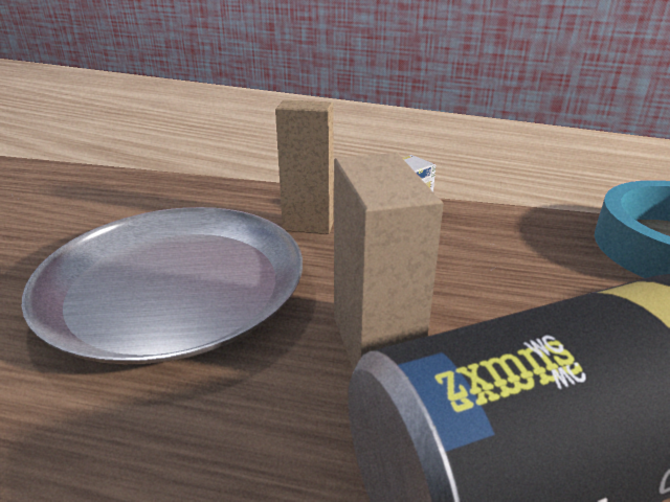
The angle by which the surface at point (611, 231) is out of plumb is 0 degrees.
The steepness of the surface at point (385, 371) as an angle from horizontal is 47 degrees.
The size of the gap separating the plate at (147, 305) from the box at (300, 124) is 1.3 cm.
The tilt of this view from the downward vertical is 58 degrees.
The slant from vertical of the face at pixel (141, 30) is 0 degrees.
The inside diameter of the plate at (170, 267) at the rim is 13.5 cm.
